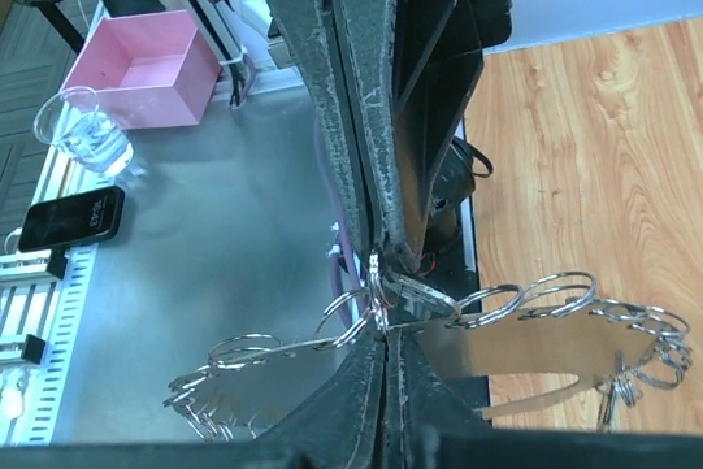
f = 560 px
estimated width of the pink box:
200 millimeters
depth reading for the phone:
711 millimeters
